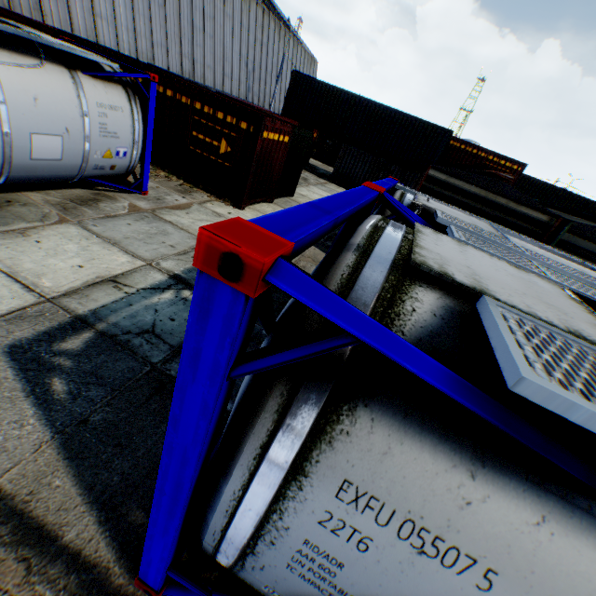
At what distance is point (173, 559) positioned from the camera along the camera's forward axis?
2.15 metres

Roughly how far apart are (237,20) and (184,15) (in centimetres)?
762

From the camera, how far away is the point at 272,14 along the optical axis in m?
33.5

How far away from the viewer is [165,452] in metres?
1.43

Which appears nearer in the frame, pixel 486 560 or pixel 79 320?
pixel 486 560

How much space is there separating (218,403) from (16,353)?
386cm

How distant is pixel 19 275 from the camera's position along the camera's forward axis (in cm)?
458

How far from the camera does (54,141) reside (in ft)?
20.1

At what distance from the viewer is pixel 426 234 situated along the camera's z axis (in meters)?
2.29

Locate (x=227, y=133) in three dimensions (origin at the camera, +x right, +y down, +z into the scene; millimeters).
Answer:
(-2323, -5429, 9844)

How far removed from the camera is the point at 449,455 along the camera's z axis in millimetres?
1189

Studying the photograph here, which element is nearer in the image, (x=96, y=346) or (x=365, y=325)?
(x=365, y=325)

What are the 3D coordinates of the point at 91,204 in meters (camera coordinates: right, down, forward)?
(-5.03, -2.28, 7.26)

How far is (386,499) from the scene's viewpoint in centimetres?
123

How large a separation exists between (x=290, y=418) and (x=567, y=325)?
147 cm

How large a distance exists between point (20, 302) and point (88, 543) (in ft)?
11.2

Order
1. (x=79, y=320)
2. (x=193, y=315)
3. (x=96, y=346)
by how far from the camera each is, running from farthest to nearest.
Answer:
(x=79, y=320) → (x=96, y=346) → (x=193, y=315)

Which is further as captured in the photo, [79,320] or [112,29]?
[112,29]

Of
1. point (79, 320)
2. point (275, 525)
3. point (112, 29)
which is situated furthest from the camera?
point (112, 29)

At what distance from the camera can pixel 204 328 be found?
3.35 ft

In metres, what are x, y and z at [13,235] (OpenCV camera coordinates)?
(-5.08, -1.12, 5.32)

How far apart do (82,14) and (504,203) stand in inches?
930

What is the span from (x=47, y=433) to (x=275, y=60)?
44408 millimetres
